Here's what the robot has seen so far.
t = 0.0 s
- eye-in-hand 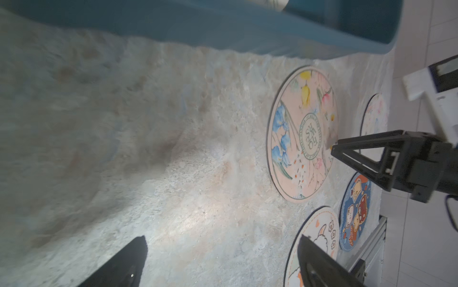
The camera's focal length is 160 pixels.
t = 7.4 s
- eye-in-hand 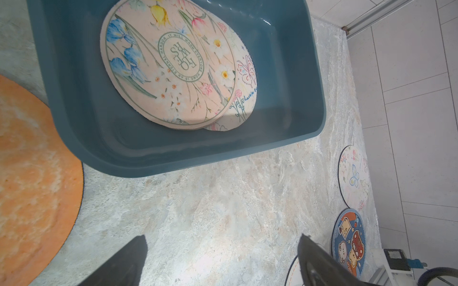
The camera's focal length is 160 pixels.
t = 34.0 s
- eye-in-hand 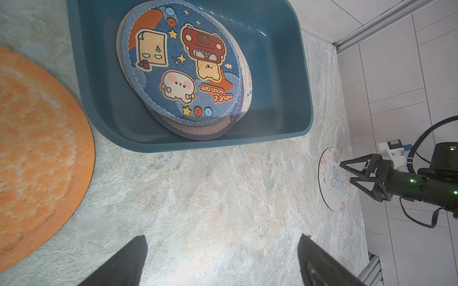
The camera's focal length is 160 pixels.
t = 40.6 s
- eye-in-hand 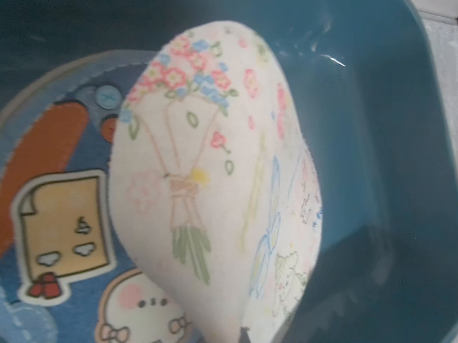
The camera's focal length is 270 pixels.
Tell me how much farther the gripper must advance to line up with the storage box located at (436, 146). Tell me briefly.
Around 142 millimetres to go.
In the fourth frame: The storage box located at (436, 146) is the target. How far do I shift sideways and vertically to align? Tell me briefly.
Go 167 millimetres to the right and 11 millimetres up.
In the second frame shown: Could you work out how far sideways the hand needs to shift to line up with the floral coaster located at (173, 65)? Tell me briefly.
About 65 millimetres to the left.
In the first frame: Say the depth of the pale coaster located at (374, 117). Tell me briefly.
Looks like 362 millimetres.
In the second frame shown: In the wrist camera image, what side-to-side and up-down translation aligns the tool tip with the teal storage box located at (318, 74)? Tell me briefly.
Go 160 millimetres to the right and 69 millimetres up.
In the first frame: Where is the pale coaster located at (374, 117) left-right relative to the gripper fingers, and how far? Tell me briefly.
Something like 340 millimetres to the right.
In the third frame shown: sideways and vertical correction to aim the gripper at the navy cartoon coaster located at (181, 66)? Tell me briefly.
Just 63 millimetres to the left and 80 millimetres up.
